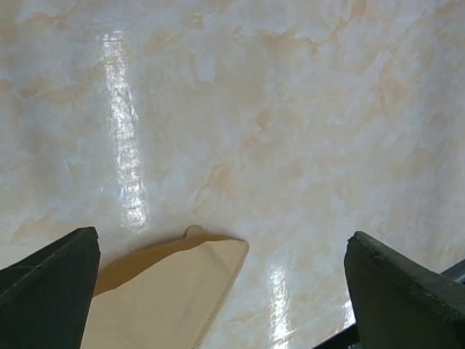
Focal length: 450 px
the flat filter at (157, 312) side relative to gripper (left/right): Left.
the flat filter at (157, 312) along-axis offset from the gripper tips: 0.035 m.
